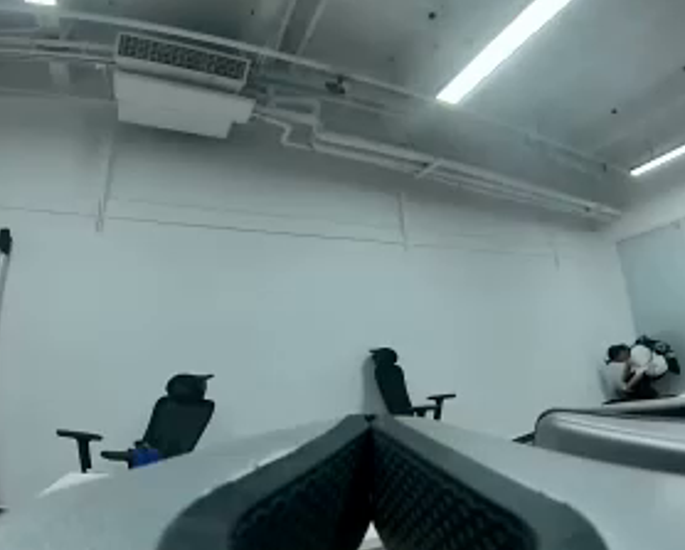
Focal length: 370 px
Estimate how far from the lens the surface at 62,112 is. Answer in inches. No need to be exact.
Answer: Roughly 103 inches.
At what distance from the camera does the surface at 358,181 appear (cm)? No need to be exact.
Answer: Roughly 371 centimetres.
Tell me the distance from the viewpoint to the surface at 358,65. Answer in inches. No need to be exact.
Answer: Roughly 127 inches.
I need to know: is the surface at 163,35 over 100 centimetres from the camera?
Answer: Yes.
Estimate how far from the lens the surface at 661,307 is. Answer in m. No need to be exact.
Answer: Roughly 4.31 metres.
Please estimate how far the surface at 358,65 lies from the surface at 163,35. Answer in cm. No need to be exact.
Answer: Roughly 179 centimetres.
